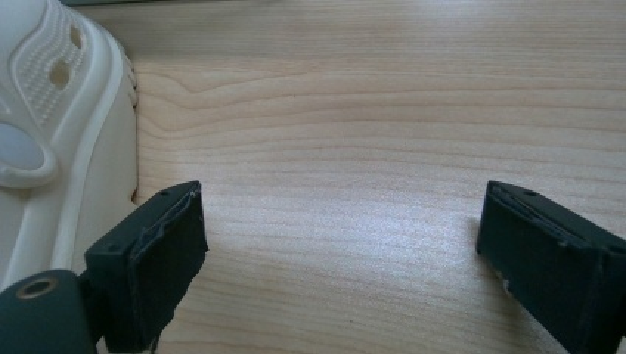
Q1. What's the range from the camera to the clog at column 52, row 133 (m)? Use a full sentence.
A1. In this image, the depth of the clog at column 52, row 133 is roughly 0.114 meters.

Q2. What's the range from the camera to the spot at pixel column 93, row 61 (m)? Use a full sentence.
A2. In this image, the depth of the spot at pixel column 93, row 61 is roughly 0.158 meters.

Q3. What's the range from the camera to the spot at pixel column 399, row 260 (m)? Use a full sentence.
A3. In this image, the depth of the spot at pixel column 399, row 260 is roughly 0.108 meters.

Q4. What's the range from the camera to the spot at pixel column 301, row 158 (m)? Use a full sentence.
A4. In this image, the depth of the spot at pixel column 301, row 158 is roughly 0.134 meters.

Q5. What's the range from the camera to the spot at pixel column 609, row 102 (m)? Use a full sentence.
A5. In this image, the depth of the spot at pixel column 609, row 102 is roughly 0.117 meters.

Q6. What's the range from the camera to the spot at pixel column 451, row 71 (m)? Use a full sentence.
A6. In this image, the depth of the spot at pixel column 451, row 71 is roughly 0.138 meters.

